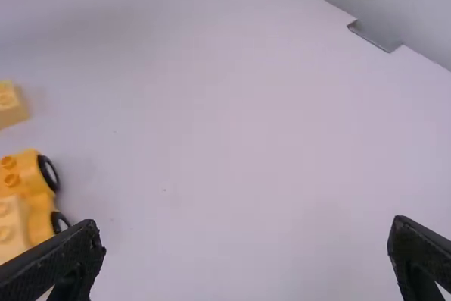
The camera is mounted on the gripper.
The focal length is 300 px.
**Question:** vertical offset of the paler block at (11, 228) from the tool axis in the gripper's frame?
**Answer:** For the arm to point straight at the paler block at (11, 228), its up/down shift in the gripper's frame is 4.9 cm down.

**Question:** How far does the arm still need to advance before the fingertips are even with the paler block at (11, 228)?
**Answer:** The paler block at (11, 228) lies ahead of the gripper tips, along the gripper axis, by 5.0 cm.

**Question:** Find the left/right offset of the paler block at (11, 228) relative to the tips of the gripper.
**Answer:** The left-right offset of the paler block at (11, 228) with respect to the end effector is 12.8 cm left.

